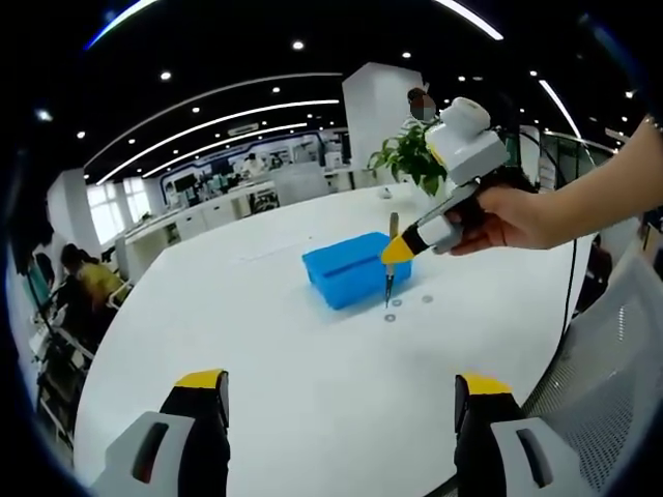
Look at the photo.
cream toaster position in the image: Cream toaster not visible.
estimated depth of the washer near column 388, row 316: 30.2 centimeters.
